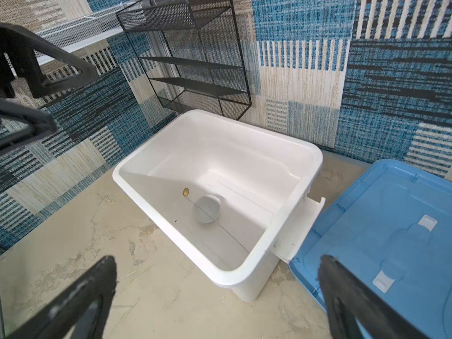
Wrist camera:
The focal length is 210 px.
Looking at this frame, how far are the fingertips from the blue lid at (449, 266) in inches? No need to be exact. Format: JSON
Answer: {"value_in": 17}
